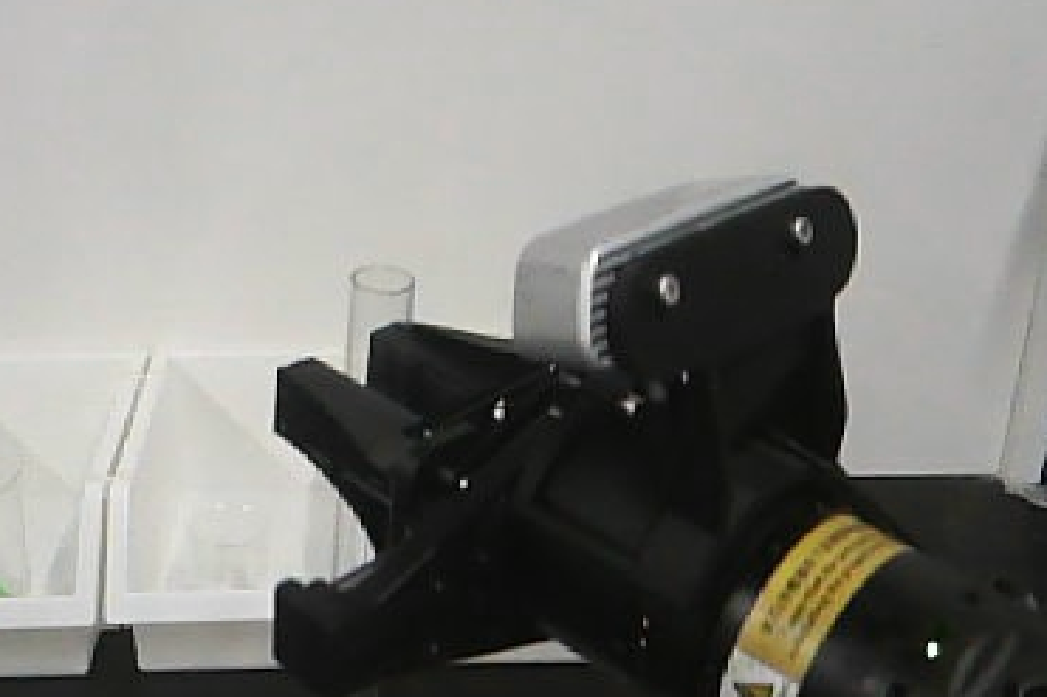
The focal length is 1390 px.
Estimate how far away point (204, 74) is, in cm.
89.7
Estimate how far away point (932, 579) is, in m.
0.27
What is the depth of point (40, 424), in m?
0.98
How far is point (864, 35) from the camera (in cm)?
90.8
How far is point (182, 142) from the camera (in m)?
0.91
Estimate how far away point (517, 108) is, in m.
0.91
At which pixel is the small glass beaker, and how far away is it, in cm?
(230, 537), 94.4 cm
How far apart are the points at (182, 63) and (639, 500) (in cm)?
67.1
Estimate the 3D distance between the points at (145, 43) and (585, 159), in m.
0.30
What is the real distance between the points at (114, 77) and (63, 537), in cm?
31.5
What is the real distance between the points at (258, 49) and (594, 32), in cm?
21.6
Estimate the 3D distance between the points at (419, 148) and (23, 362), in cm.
31.1
